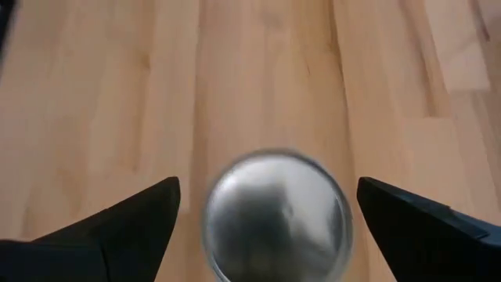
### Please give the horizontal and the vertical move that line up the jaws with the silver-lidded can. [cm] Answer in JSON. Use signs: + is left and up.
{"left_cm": -0.2, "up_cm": -2.0}

